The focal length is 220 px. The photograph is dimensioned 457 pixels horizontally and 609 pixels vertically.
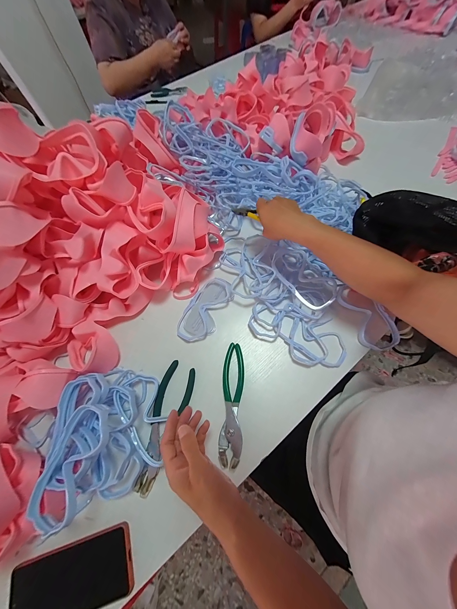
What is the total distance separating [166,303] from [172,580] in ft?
3.798

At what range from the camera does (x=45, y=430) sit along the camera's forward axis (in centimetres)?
40.1

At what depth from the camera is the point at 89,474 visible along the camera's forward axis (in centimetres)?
33.4

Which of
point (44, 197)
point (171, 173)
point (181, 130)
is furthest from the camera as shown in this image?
point (181, 130)

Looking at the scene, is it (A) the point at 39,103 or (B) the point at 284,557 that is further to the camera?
(A) the point at 39,103

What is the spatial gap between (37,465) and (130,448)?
0.483 feet

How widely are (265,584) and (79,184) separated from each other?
62.0 cm

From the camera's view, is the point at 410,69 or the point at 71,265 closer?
the point at 71,265

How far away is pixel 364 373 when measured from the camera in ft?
1.459

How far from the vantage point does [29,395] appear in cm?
33.6

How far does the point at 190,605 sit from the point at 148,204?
4.574 ft

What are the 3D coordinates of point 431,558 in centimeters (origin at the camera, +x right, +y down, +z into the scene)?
(15.5, 19.3, 16.4)

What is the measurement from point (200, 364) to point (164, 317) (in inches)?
5.52

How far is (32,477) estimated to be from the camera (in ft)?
1.056

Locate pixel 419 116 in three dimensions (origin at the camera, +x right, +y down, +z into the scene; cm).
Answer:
(62.5, -61.3, 70.6)

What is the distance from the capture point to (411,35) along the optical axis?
1.010 m

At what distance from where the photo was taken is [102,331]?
426mm

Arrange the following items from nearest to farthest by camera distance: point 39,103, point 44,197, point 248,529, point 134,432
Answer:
point 248,529, point 134,432, point 44,197, point 39,103

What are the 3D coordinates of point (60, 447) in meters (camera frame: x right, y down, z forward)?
(-0.241, 0.204, 0.309)

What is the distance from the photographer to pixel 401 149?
812mm

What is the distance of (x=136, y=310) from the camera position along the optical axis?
0.469 meters

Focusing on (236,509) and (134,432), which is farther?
(134,432)

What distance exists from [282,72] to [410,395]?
3.675 ft
